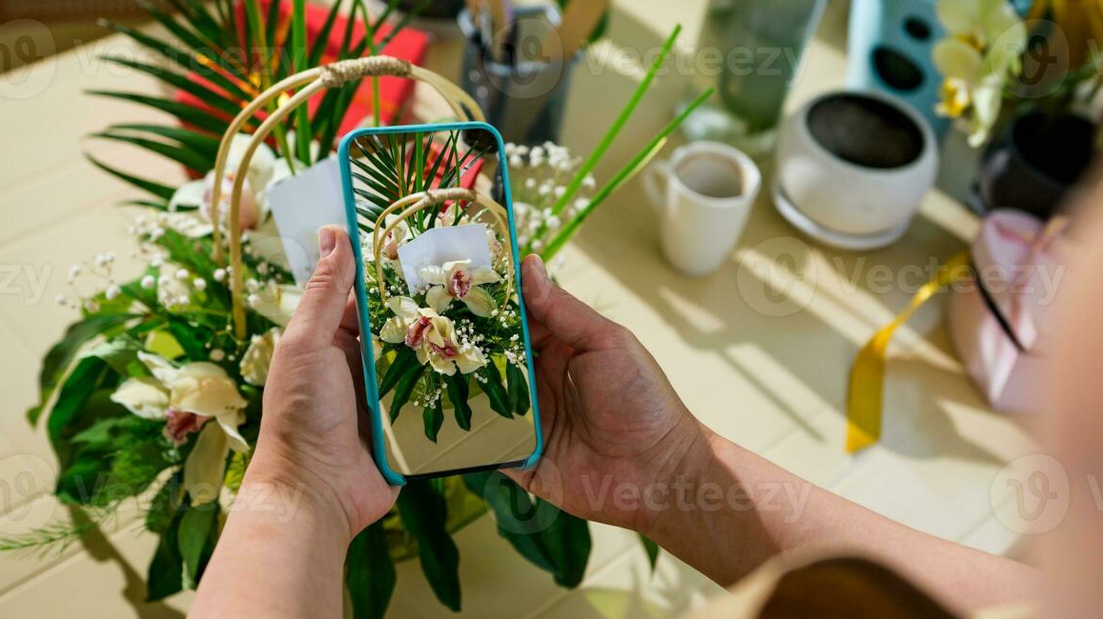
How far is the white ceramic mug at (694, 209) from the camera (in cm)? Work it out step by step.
Edge pixels: (701, 140), (701, 277)
Actual size ≈ 12.2 cm
Size in pixels = 277 - 140 = 137 px
Focal length ≈ 1050 px
Depth = focal length · actual size / size in pixels = 1050 · 12.2 / 137 = 93.5 cm
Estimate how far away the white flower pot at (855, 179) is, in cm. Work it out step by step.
Edge pixels: (772, 168), (937, 167)
Actual size ≈ 15.3 cm
Size in pixels = √((937 - 772)² + (168 - 167)²) = 165 px
Depth = focal length · actual size / size in pixels = 1050 · 15.3 / 165 = 97.4 cm
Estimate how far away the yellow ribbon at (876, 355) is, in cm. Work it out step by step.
Edge pixels: (958, 253), (851, 454)
Actual size ≈ 20.0 cm
Size in pixels = √((958 - 851)² + (454 - 253)²) = 228 px
Depth = focal length · actual size / size in pixels = 1050 · 20.0 / 228 = 92.1 cm
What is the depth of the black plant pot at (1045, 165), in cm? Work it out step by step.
Edge pixels: (982, 165), (1091, 165)
Actual size ≈ 10.4 cm
Size in pixels = 1091 - 982 = 109 px
Depth = focal length · actual size / size in pixels = 1050 · 10.4 / 109 = 100.2 cm
